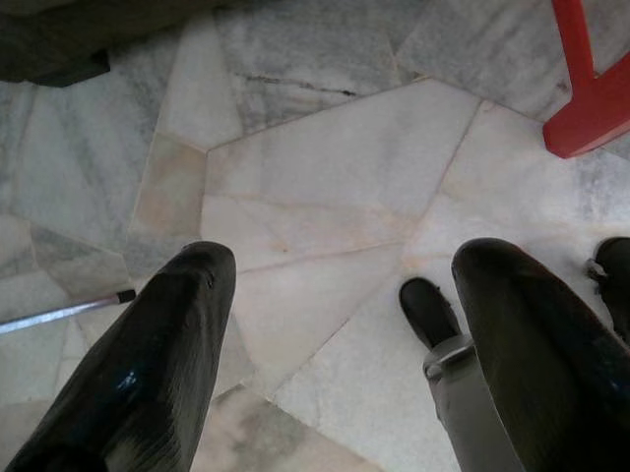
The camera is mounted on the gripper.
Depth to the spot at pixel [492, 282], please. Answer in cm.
8.2cm.
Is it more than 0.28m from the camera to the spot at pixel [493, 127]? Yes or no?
Yes.
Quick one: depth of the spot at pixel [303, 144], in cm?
69.1cm.
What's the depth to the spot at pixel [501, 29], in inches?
24.9in.
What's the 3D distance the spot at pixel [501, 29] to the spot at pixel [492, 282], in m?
0.689m.
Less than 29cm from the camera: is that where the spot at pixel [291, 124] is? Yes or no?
No.
